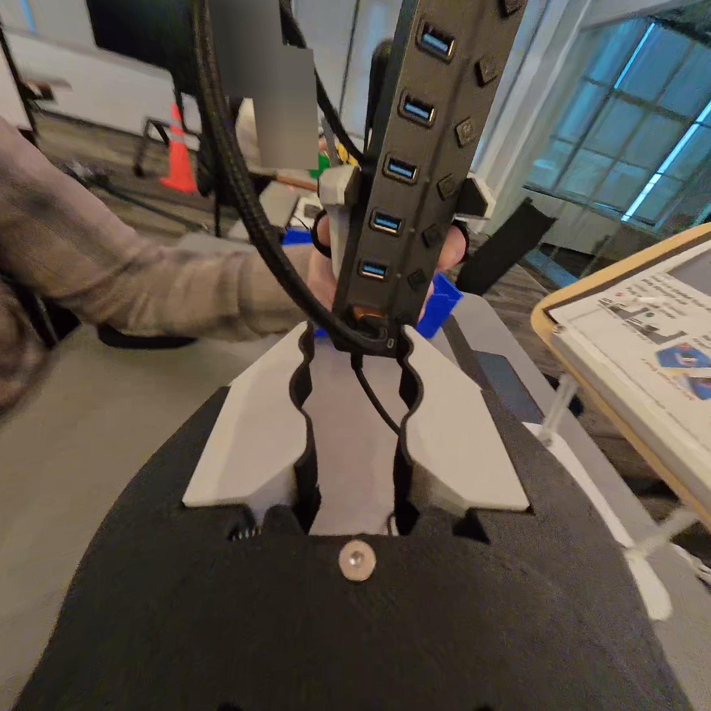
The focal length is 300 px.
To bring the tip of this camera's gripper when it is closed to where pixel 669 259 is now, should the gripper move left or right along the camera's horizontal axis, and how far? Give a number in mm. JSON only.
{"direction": "right", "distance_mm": 338}

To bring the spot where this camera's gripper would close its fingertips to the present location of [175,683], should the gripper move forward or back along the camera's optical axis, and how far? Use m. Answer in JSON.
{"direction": "back", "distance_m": 0.115}

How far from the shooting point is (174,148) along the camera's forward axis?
294.7 cm

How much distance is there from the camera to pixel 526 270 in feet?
13.066

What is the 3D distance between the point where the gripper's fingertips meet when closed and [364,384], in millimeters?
82

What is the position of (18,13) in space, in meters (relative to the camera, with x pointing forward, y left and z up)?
(3.207, 3.625, 3.677)

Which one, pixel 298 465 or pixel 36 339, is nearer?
pixel 298 465

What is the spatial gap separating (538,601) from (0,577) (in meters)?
0.343

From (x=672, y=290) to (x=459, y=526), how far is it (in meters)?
0.391

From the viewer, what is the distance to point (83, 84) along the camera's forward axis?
3577mm

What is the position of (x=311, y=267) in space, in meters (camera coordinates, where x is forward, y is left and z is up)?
(0.278, 0.040, 0.082)

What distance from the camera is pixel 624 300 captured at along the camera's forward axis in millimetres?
319

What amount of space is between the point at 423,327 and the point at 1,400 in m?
0.546

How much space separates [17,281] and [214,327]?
19.9 cm

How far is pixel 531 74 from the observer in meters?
3.939

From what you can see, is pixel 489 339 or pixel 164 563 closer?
pixel 164 563

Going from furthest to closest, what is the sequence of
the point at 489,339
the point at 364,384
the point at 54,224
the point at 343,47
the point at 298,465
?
the point at 343,47
the point at 489,339
the point at 54,224
the point at 364,384
the point at 298,465

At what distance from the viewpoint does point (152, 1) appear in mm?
2501

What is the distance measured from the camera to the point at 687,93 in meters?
3.976

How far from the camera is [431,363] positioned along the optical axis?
0.105m

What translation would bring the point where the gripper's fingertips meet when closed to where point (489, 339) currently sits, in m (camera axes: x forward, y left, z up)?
(0.492, -0.289, 0.020)

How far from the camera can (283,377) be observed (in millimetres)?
97

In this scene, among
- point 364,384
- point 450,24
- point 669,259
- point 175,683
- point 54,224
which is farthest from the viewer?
point 669,259

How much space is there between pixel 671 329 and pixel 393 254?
0.304m

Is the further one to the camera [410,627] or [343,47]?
[343,47]

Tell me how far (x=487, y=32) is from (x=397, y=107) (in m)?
0.045

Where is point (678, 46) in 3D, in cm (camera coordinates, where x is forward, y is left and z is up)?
(369.6, -400.3, 382.9)
